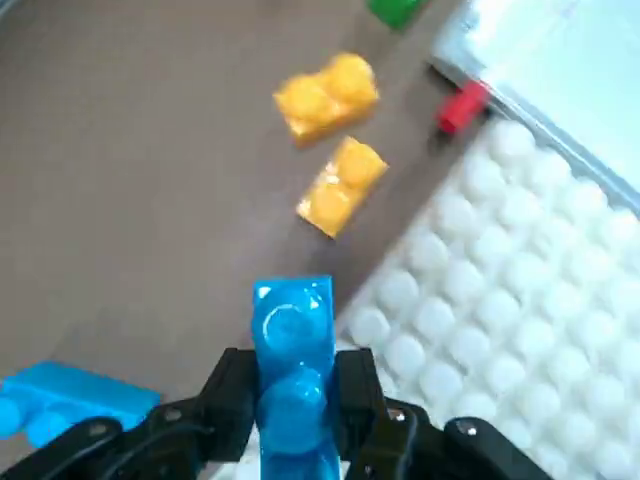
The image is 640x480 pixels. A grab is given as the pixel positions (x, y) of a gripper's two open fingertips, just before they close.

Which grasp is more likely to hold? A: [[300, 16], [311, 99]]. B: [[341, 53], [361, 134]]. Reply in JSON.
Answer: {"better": "B", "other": "finger_hits_object"}

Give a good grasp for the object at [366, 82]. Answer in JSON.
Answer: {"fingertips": [[311, 72], [342, 136]]}

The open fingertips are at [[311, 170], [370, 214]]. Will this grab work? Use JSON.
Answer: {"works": true}

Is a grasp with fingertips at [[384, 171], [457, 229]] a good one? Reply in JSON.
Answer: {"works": false, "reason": "finger_hits_object"}

